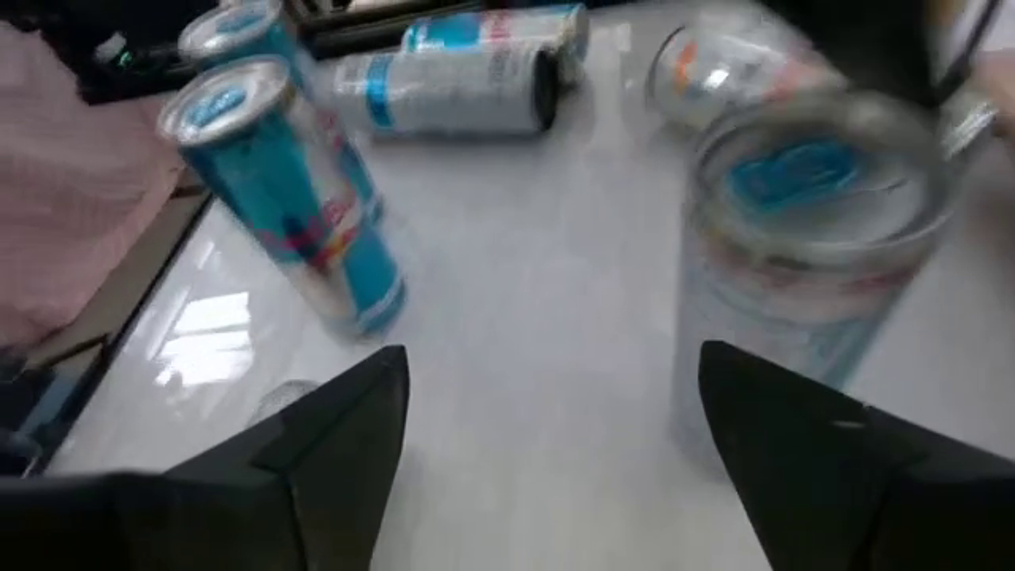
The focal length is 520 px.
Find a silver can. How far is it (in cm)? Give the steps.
Pixel: (432, 92)
Endpoints: (441, 53), (441, 132)
Apparent size = 132 - 53 = 79 px
Physical size ~ 5.1 cm
Distance = focal length * physical size / apparent size = 520 * 5.1 / 79 = 33.6 cm
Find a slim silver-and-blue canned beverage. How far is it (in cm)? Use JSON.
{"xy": [241, 30], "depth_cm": 24.0}
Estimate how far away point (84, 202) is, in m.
1.76
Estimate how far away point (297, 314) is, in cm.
30.6
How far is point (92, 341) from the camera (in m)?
0.33
